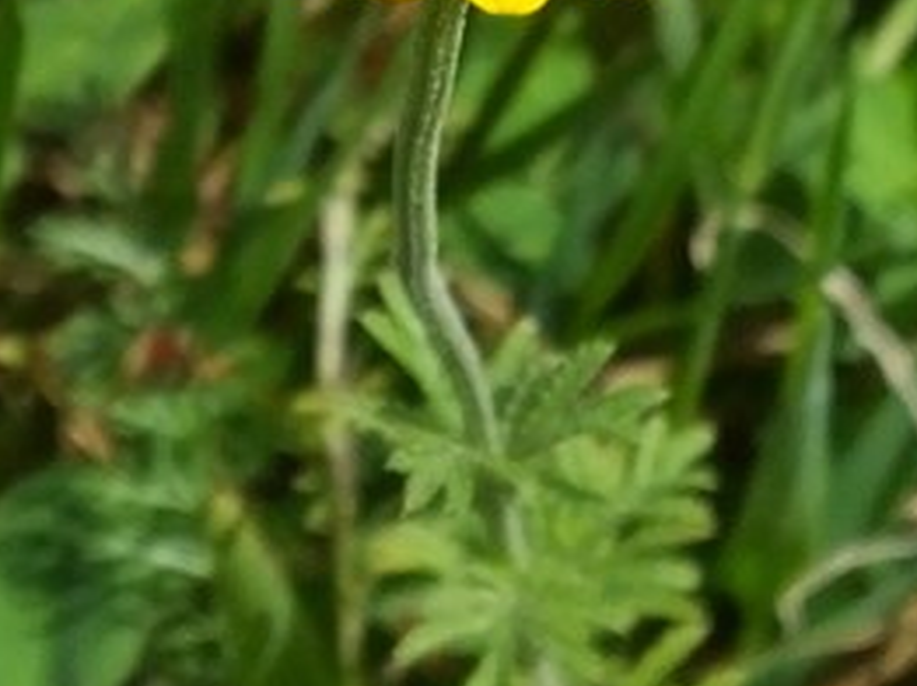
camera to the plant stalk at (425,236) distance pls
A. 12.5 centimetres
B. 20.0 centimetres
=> B.
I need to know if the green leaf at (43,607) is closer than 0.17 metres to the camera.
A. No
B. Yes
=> A.
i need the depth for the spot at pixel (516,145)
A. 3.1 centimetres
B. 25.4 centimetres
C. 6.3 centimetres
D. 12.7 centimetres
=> B.
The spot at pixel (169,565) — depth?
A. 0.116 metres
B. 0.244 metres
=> B.
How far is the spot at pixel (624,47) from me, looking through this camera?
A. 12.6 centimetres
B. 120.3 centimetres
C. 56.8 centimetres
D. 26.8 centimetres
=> D.
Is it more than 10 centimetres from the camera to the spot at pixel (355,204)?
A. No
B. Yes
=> B.
